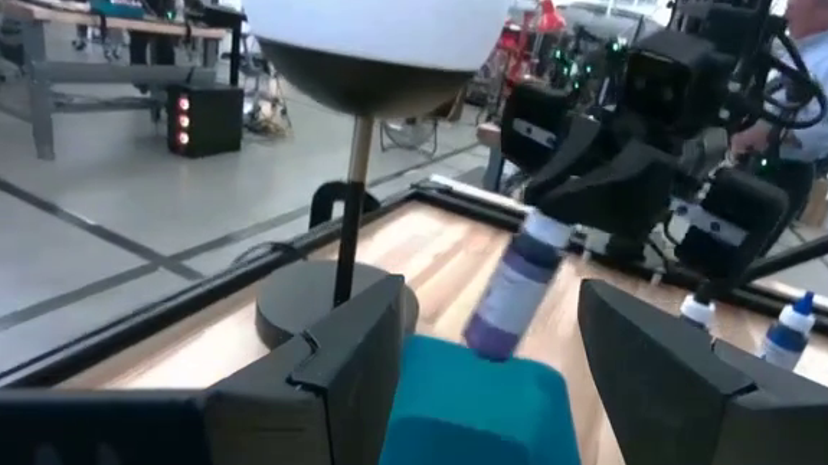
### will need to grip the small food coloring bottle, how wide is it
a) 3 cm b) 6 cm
a

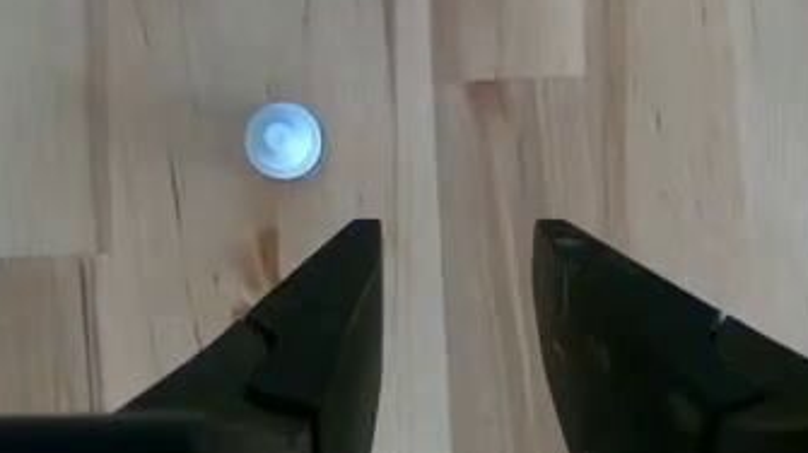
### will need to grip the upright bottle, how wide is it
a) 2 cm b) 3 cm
a

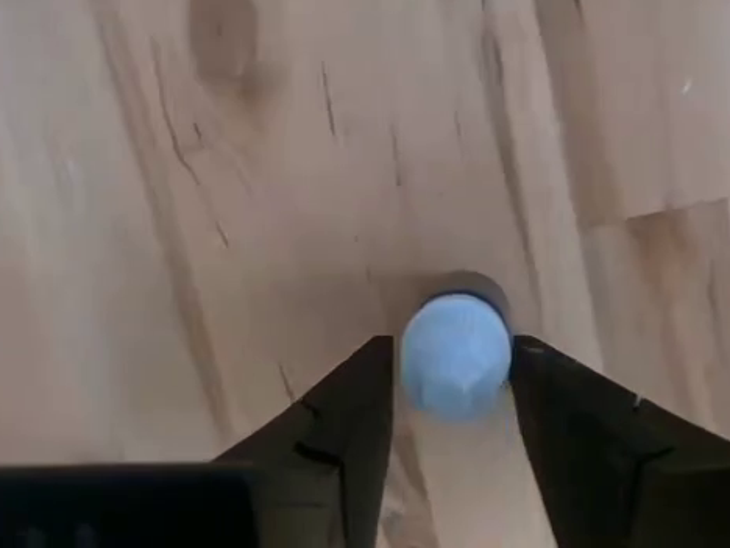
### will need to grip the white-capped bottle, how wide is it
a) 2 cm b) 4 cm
a

